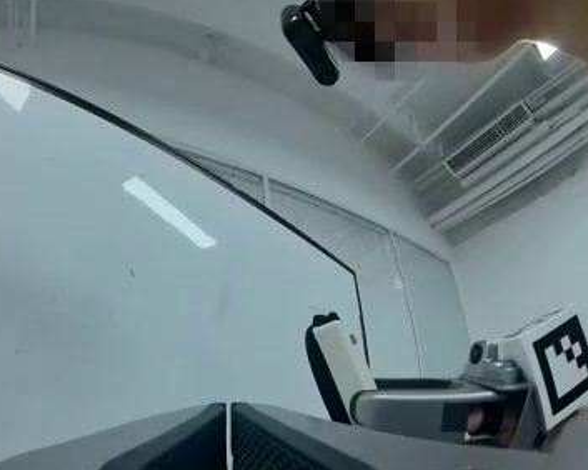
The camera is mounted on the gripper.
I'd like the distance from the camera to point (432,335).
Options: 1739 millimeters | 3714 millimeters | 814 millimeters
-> 1739 millimeters
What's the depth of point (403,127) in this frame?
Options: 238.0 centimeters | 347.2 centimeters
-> 238.0 centimeters
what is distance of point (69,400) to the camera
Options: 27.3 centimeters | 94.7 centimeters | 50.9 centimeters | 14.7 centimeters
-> 14.7 centimeters
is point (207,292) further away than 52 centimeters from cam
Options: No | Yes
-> No
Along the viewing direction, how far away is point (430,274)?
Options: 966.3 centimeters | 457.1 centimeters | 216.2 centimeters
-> 216.2 centimeters
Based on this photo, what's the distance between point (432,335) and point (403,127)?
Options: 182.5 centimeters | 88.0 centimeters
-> 182.5 centimeters
